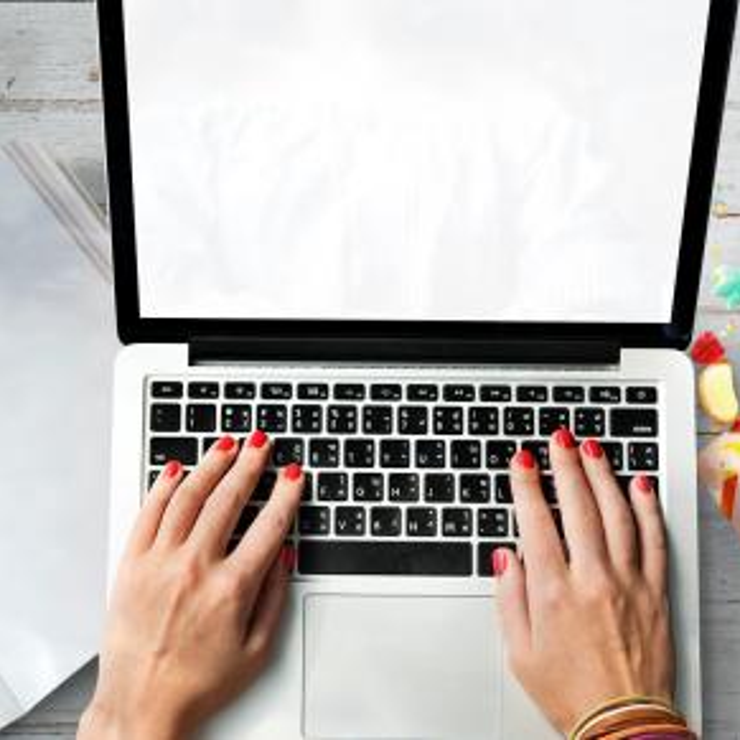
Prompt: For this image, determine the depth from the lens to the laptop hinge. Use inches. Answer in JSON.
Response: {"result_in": 46.1}

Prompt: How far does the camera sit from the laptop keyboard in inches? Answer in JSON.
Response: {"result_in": 45.9}

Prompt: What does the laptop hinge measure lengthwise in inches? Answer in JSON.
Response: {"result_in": 9.0}

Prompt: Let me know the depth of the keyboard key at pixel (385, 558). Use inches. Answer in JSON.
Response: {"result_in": 45.7}

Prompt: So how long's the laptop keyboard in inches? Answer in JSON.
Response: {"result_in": 10.7}

